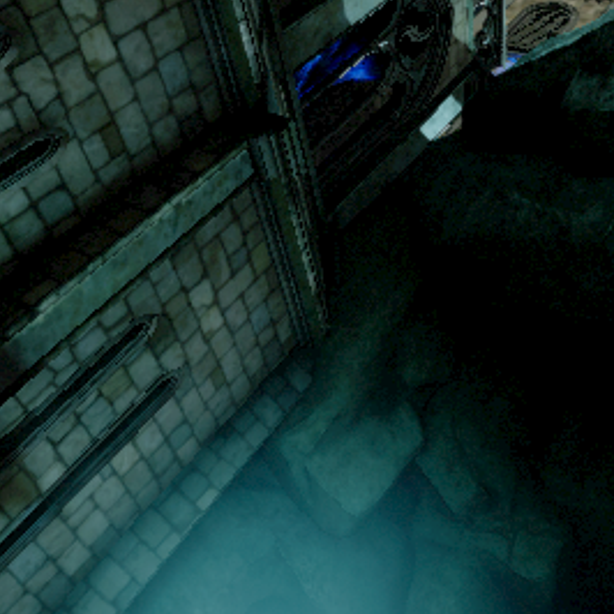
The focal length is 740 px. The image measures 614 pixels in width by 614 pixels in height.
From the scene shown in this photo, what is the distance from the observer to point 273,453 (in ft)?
34.7

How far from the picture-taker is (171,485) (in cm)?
981

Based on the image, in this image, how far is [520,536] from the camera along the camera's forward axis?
35.5 ft

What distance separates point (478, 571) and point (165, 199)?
7247 mm

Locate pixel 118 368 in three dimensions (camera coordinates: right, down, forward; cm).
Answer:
(-193, 58, 834)

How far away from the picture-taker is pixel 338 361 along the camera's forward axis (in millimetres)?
10878

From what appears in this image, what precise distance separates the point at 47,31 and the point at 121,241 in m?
1.88

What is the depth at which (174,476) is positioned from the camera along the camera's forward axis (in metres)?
9.83

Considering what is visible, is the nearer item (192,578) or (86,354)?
(86,354)

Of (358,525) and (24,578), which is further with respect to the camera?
(358,525)

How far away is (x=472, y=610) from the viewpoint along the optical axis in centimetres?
1094

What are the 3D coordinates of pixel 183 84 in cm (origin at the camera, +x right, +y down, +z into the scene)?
(-122, -229, 750)

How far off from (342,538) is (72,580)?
3953 millimetres

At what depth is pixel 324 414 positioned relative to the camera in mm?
10604

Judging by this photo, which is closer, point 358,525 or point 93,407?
point 93,407

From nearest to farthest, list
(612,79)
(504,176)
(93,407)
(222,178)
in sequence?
1. (222,178)
2. (93,407)
3. (612,79)
4. (504,176)

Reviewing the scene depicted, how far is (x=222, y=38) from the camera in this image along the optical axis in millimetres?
7451

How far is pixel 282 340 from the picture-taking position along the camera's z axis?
10626mm

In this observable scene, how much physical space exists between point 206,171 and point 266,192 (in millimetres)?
1604

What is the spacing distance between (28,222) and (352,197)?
19.8 feet

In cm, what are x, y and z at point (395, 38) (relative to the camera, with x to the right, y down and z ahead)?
(151, -455, 1186)

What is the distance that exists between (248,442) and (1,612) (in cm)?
324

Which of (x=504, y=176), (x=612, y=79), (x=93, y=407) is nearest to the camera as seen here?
(x=93, y=407)
